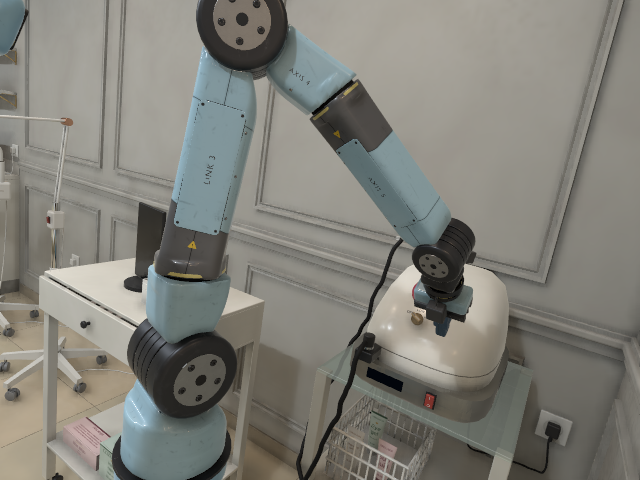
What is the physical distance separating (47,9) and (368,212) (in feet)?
8.194

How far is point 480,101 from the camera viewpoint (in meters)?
1.241

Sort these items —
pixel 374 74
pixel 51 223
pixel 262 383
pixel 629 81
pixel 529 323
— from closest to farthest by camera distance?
pixel 629 81 → pixel 529 323 → pixel 374 74 → pixel 262 383 → pixel 51 223

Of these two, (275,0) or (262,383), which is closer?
(275,0)

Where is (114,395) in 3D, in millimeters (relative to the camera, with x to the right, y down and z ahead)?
(-1051, 795, 2069)

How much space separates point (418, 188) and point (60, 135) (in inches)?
106.64

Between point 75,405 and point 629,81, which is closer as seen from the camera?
point 629,81

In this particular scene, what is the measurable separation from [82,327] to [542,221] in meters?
1.358

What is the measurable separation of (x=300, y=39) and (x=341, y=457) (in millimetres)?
1111

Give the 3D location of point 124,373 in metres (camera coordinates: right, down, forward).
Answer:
(-1.094, 0.747, 2.264)

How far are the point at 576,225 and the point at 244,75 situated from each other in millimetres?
1040

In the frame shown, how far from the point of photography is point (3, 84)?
290.0 cm

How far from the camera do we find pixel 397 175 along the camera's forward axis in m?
0.584

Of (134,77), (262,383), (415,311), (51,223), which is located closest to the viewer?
(415,311)

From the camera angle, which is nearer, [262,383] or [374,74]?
[374,74]

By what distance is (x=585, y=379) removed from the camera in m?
1.164

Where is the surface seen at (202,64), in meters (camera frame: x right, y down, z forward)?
(-0.151, -0.225, 0.519)

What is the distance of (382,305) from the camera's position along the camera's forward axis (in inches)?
40.73

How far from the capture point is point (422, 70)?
132.5 cm

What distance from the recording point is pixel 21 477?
1528 mm

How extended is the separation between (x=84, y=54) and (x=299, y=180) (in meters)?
1.678

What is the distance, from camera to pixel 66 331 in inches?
102.76

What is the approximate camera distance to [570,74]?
1114 millimetres
